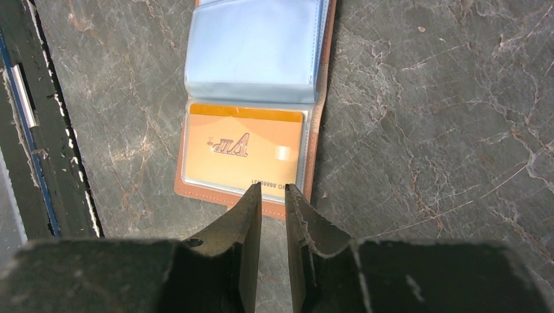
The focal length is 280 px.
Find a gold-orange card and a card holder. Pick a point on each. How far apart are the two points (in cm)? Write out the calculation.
Gold-orange card: at (243, 139), depth ≈ 18.6 cm
Card holder: at (257, 37), depth ≈ 17.3 cm
Offset across the image ≈ 6.3 cm
Depth offset = 18.6 − 17.3 = 1.3 cm
Straight-line distance = √(offset across the image² + depth offset²) = √(6.3² + 1.3²) = 6.4 cm
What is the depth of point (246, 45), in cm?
17.6
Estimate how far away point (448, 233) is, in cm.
15.4
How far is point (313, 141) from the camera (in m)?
0.170
